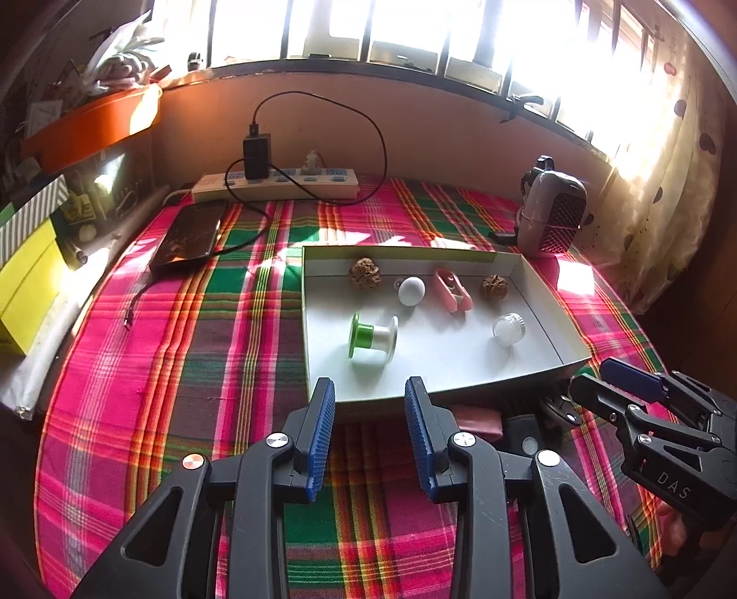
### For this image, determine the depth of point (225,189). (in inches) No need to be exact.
14 in.

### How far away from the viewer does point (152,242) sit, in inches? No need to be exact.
11 in.

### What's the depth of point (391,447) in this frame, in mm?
167 mm.

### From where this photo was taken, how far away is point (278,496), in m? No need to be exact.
0.06 m.

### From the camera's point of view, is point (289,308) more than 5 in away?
Yep.

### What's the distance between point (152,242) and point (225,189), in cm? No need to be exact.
13 cm.

